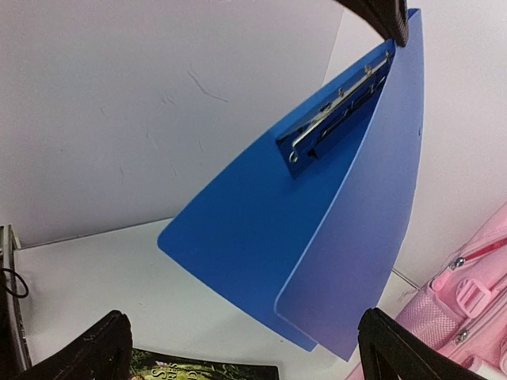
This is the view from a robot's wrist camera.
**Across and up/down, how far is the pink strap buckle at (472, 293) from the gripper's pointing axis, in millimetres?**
Go 218 millimetres to the right and 88 millimetres down.

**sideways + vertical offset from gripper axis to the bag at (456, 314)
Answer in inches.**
In the tool frame, pointing the fingers straight at the bag at (456, 314) calls for a shift of 8.5 inches to the right and 4.7 inches down.

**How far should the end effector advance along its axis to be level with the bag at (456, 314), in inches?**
Around 2.6 inches to go.

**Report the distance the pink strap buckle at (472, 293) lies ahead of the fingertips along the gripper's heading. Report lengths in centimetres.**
Roughly 6.5 centimetres.

